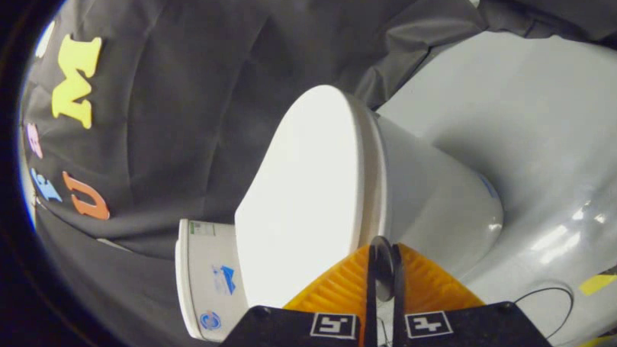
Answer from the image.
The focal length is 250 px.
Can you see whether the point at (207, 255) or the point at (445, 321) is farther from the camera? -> point at (207, 255)
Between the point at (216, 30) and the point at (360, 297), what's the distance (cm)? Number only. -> 92
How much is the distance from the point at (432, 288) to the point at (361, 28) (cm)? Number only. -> 90
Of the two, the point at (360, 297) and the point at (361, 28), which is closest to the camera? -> point at (360, 297)
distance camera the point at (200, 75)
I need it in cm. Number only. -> 78
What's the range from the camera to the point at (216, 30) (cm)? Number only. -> 68
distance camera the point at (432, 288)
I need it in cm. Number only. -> 9
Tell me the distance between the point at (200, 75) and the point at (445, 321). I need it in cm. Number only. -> 97
